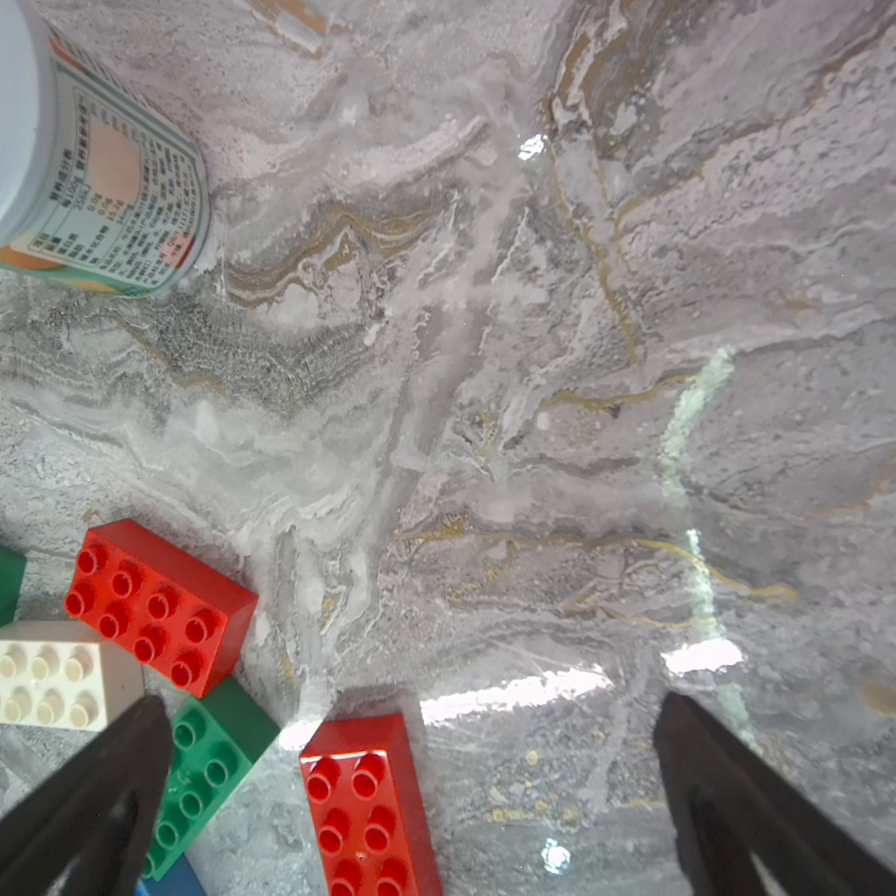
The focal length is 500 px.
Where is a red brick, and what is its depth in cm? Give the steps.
Position in the image: (366, 807)
Endpoints: (312, 824), (422, 800)
Size in the image = sqrt((422 - 312)^2 + (824 - 800)^2) = 113 px
Real size ≈ 3.6 cm
Distance from the camera = focal length * real size / size in the image = 500 * 3.6 / 113 = 15.9 cm
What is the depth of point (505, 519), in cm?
16.4
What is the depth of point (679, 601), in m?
0.151
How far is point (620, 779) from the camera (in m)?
0.158
